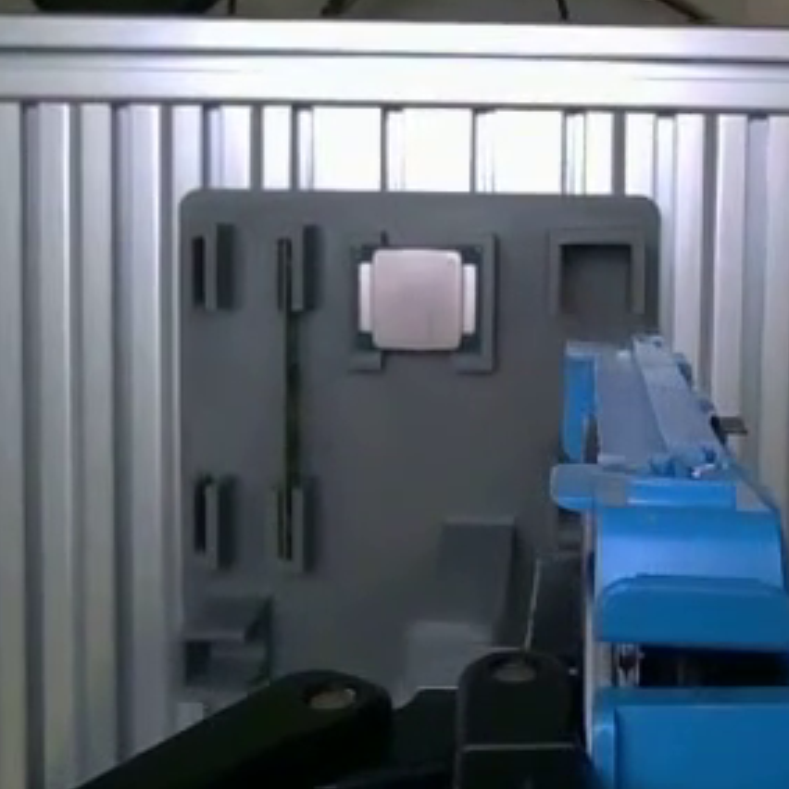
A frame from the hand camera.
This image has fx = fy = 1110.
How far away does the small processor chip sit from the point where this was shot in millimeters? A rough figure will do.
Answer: It's 460 millimeters away.
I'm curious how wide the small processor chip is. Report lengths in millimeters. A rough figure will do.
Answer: It measures about 50 millimeters.
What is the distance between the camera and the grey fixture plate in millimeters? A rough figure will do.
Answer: About 470 millimeters from the camera.
